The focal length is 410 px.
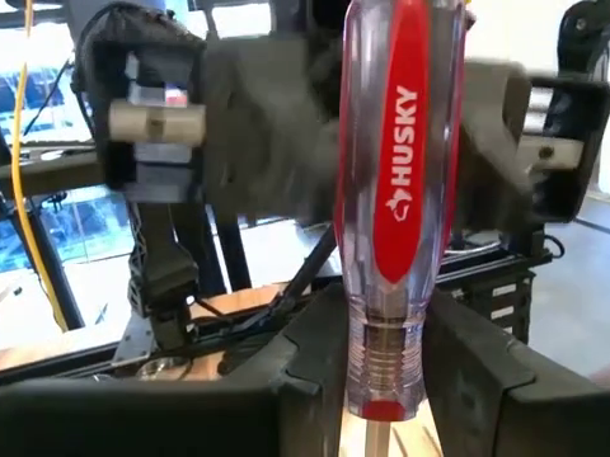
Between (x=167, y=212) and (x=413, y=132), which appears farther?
(x=167, y=212)

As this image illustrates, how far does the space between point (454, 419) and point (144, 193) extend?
134 millimetres

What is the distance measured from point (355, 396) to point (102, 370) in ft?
1.919

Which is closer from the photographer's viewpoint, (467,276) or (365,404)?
(365,404)

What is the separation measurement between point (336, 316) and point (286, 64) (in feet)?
0.292

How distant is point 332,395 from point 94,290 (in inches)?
118.20

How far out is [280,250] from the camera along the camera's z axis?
294.2cm

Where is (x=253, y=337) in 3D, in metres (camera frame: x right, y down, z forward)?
(-0.073, 0.157, 0.598)

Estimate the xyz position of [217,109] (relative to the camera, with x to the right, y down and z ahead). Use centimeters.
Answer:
(-2.7, -3.7, 13.0)

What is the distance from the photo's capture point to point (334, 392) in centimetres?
7.8

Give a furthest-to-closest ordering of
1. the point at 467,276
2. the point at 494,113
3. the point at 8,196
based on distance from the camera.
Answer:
the point at 8,196
the point at 467,276
the point at 494,113

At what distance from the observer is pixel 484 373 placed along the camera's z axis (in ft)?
0.199

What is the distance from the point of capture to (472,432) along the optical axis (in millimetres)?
67

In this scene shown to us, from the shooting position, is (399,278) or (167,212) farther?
(167,212)

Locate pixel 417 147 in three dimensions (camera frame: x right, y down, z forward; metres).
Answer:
(0.021, -0.015, 0.076)

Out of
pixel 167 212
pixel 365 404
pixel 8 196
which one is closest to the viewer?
pixel 365 404

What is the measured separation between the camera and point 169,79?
153 mm

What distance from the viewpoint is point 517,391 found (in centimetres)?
5.4

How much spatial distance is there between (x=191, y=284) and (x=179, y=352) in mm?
97

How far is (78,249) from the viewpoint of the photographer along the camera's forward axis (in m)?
3.179

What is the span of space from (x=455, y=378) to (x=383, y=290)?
0.022 metres

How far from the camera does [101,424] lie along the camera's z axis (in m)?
0.037

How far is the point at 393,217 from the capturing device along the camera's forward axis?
7.9 cm
